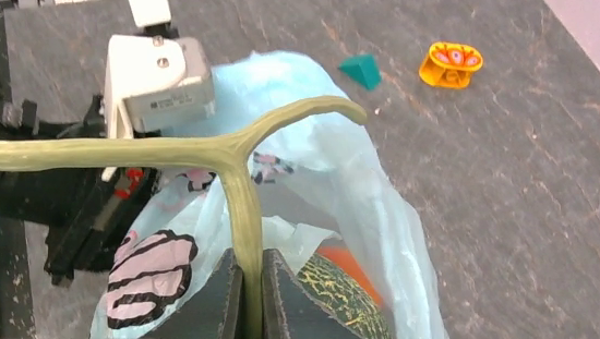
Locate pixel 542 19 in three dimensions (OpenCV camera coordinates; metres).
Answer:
(0.327, -0.203, 0.684)

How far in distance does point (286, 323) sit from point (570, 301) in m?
0.468

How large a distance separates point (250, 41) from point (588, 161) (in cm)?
40.9

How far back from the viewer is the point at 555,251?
1.604ft

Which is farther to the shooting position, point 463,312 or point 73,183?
point 463,312

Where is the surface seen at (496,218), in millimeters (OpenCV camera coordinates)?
(200, 51, 497)

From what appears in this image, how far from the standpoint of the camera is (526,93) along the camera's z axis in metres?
0.602

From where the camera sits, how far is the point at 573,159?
559 millimetres

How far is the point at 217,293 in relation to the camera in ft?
0.329

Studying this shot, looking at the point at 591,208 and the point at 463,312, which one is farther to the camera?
the point at 591,208

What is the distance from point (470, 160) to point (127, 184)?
404mm

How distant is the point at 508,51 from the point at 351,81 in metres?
0.225

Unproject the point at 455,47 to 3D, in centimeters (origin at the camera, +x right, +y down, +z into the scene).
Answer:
(17.7, -13.9, 57.0)

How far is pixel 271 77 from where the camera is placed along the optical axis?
253 mm

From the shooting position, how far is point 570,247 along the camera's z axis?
0.494 m

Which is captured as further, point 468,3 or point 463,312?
point 468,3

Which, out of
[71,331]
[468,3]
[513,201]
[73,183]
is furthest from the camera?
[468,3]

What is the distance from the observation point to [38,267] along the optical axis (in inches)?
14.97

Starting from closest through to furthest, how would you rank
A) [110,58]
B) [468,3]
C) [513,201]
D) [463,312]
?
[110,58]
[463,312]
[513,201]
[468,3]

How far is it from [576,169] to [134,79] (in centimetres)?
51.6

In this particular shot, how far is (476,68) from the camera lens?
56.0 centimetres

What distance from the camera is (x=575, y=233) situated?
0.505m

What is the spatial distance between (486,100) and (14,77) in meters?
0.528
